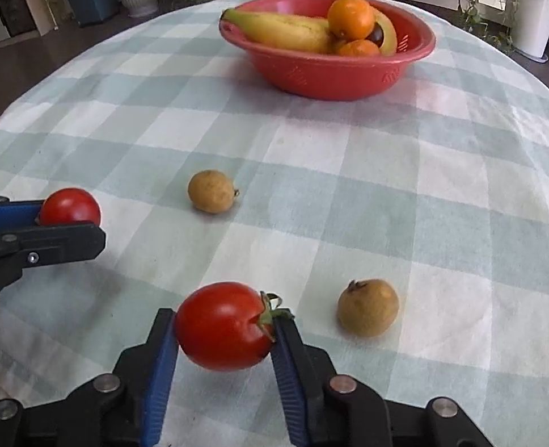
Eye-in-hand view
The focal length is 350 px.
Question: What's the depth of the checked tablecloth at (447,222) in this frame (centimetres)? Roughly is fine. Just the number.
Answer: 20

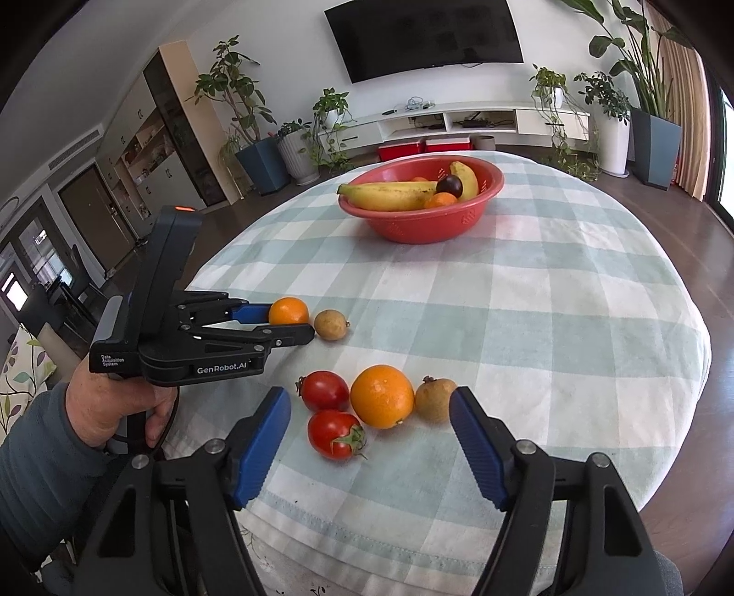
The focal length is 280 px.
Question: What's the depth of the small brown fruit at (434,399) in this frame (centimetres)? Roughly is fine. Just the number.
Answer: 15

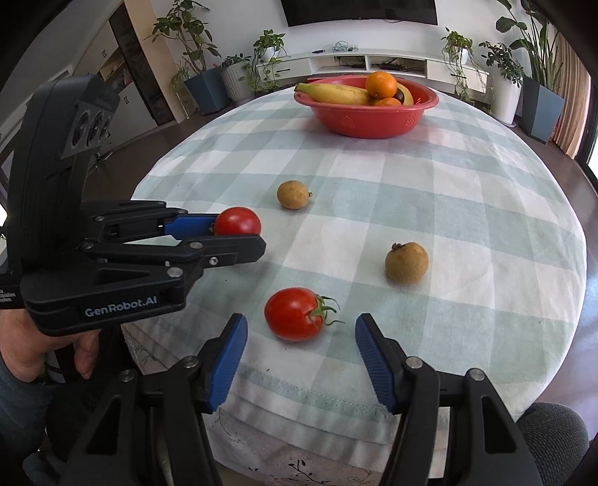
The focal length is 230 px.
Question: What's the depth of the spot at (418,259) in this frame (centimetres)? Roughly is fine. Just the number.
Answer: 12

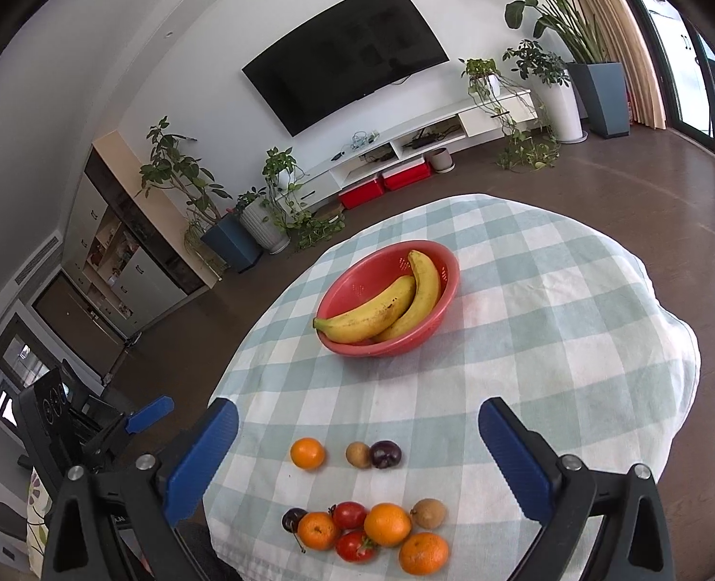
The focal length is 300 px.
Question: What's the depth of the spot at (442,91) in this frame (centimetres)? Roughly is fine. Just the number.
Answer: 173

